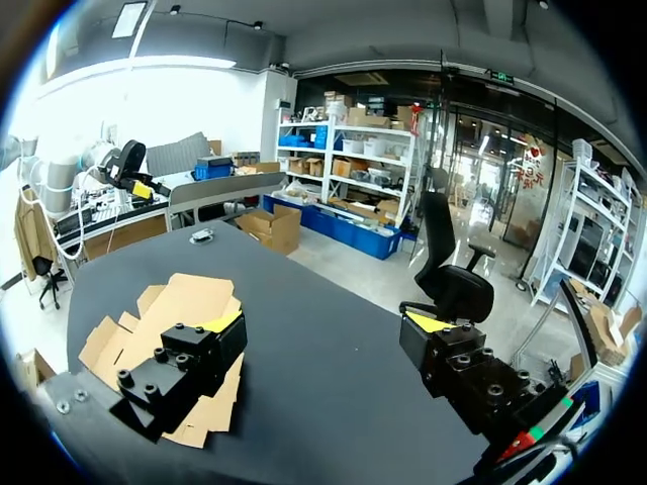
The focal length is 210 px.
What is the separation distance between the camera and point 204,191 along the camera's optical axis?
1708 millimetres

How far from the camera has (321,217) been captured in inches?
104.74

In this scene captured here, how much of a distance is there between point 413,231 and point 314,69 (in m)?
3.341

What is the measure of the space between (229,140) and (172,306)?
350.7cm

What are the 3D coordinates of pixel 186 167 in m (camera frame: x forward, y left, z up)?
(2.349, 1.921, 1.044)

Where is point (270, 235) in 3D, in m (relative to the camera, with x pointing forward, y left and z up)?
(1.847, 0.490, 0.061)

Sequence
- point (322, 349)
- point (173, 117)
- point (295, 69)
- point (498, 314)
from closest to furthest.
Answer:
point (322, 349) → point (498, 314) → point (173, 117) → point (295, 69)

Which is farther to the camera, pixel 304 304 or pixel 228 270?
pixel 228 270

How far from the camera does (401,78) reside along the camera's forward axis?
2.805 meters

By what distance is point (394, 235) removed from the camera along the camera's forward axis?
7.485 ft

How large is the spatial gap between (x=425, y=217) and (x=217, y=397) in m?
1.230

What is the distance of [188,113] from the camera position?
2.292 metres

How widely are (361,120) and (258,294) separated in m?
2.515

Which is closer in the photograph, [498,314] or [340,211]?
[498,314]

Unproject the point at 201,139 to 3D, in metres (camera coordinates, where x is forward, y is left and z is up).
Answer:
(2.520, 1.853, 1.538)

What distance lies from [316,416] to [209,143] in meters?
3.544

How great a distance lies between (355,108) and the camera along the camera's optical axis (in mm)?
2292

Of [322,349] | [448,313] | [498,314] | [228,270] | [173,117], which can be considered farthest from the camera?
[173,117]

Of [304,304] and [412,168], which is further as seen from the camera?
[412,168]

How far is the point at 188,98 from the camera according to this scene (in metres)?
2.165

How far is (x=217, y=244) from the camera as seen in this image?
0.665 m

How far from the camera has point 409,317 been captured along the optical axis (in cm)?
10.1

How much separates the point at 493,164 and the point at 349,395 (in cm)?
489.7
